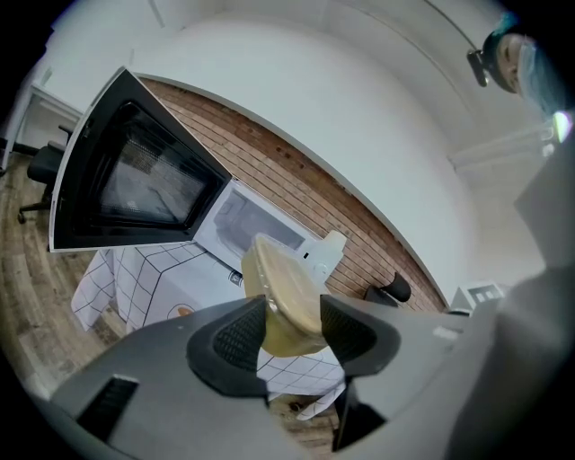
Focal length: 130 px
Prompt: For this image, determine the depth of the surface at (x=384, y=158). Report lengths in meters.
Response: I'd say 0.749 meters.

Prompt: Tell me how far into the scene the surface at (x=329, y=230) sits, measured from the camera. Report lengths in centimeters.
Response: Somewhere near 90.2 centimeters.

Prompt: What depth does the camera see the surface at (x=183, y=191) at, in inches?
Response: Its depth is about 10.2 inches.

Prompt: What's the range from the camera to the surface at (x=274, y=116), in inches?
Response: It's roughly 26.6 inches from the lens.

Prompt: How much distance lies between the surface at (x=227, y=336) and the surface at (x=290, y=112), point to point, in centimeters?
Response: About 99.8 centimeters, straight-line.

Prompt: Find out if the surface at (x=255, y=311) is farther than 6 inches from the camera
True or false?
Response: False

